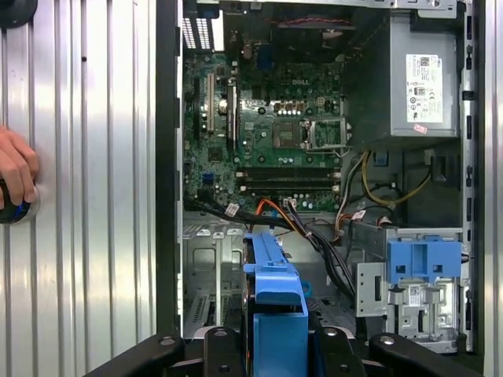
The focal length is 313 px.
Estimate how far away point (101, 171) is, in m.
0.488
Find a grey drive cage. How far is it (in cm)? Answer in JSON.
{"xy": [216, 271], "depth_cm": 48.6}
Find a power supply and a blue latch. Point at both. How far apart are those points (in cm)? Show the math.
Power supply: pixel (424, 75), depth: about 35.2 cm
Blue latch: pixel (423, 259), depth: about 34.5 cm
Gap in the image plane: about 20.8 cm
Depth gap = 35.2 - 34.5 = 0.7 cm
Total distance = sqrt(gap in the image plane^2 + depth gap^2) = sqrt(20.8^2 + 0.7^2) = 20.8 cm
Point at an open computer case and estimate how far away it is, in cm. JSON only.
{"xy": [169, 157], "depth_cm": 32.0}
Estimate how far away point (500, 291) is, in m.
0.522
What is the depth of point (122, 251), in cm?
48.9
